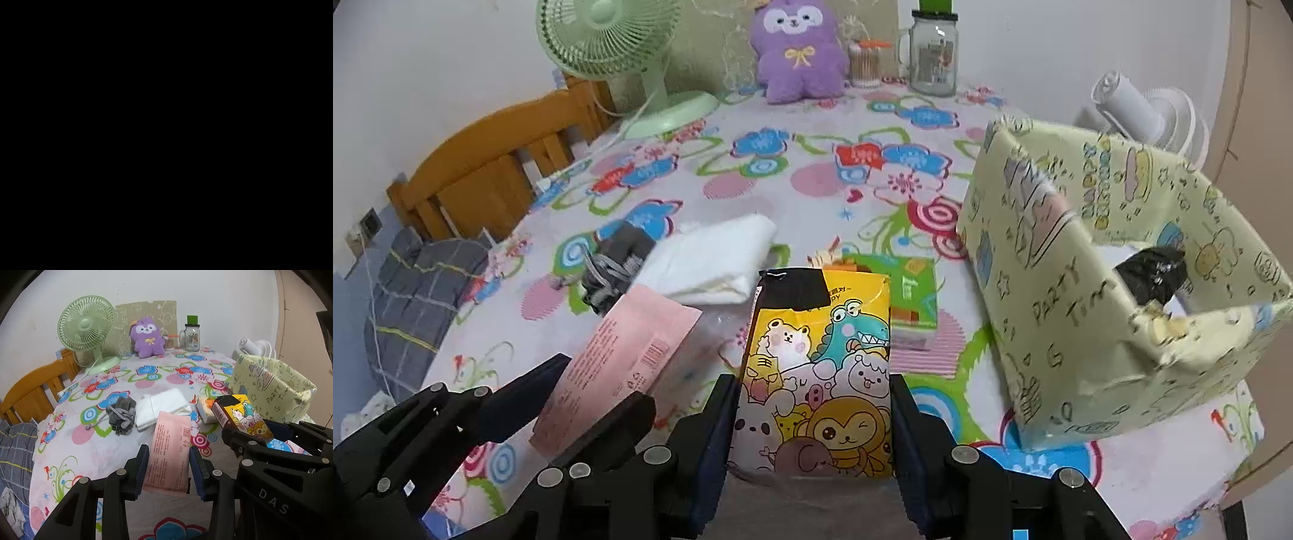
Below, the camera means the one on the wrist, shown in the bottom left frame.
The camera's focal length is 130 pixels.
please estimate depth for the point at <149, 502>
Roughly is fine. 13 cm
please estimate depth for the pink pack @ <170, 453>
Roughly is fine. 12 cm
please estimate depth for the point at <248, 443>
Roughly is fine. 8 cm
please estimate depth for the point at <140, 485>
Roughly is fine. 8 cm
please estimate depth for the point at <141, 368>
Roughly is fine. 42 cm
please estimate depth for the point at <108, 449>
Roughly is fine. 19 cm
